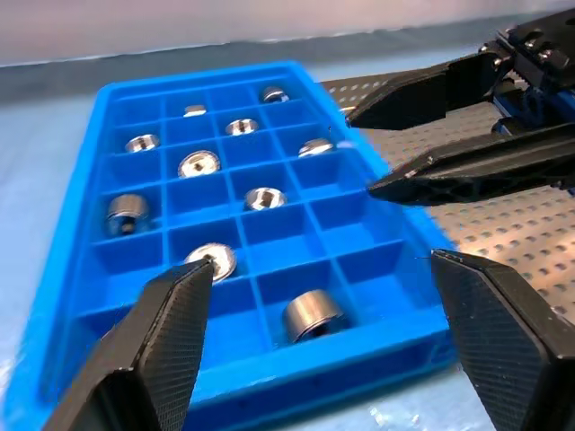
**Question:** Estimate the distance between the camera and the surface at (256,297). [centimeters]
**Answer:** 20.6

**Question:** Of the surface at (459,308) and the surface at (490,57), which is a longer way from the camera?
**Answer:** surface at (490,57)

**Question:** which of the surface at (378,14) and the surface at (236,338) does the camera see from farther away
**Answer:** surface at (378,14)

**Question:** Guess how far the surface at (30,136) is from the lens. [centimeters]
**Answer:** 38.7

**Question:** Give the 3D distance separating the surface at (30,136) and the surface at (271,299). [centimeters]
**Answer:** 35.0

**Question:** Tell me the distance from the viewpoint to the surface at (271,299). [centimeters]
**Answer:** 22.4

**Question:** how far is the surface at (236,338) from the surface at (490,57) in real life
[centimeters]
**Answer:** 20.1

